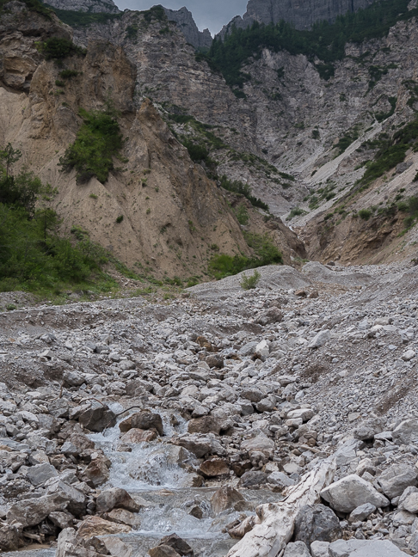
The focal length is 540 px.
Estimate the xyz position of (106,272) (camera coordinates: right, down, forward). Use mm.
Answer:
(-6105, -360, 32270)

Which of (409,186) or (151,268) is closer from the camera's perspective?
(151,268)

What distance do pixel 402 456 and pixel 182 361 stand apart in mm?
9714

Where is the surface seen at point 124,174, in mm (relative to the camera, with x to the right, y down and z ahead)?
(-6311, -7716, 40749)

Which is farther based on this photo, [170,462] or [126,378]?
[126,378]

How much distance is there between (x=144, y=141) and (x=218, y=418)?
33.9 meters

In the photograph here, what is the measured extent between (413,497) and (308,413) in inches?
193

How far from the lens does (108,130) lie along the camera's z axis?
41832mm

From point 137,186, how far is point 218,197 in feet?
27.9

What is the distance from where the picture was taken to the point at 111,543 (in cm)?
681

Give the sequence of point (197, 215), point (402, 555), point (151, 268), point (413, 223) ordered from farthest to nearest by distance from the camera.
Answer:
point (413, 223)
point (197, 215)
point (151, 268)
point (402, 555)

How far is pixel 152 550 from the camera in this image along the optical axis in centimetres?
646

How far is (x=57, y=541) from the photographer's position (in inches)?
290

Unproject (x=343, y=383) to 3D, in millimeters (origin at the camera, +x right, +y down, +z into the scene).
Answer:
(3063, 2400, 12057)

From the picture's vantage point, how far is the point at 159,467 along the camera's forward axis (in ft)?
32.6

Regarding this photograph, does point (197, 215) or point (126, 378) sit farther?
point (197, 215)

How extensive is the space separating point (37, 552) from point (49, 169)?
34823 mm

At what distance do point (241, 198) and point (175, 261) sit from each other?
20651 mm

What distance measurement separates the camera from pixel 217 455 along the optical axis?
34.0 feet

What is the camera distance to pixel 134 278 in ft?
109

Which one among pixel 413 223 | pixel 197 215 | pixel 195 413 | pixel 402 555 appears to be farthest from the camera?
pixel 413 223

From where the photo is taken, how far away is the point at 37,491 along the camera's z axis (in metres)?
8.38

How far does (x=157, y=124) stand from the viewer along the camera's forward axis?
44.9 metres
